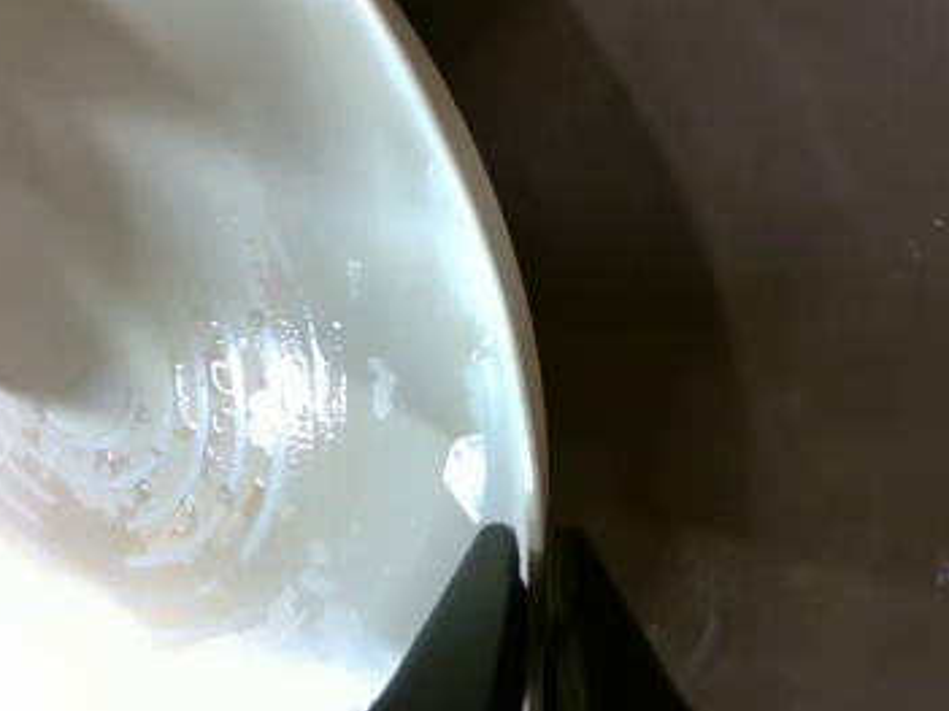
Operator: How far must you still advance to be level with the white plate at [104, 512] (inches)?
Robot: 1.4 inches
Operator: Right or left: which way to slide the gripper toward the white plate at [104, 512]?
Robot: left
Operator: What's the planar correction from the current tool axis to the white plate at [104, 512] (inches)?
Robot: 2.7 inches to the left / 1.0 inches down
